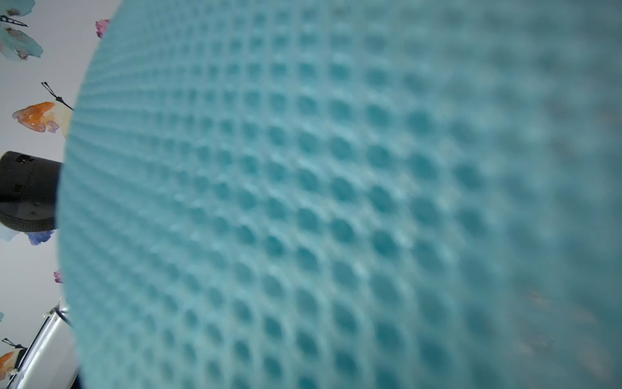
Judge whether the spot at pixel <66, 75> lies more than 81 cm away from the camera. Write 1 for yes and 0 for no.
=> 0
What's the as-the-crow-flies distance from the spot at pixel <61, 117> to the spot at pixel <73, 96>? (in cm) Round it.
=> 5 cm
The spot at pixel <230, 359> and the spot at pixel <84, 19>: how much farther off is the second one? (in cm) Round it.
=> 39 cm
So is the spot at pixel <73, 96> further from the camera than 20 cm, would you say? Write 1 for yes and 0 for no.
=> 1
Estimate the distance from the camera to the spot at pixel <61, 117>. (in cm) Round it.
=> 47 cm
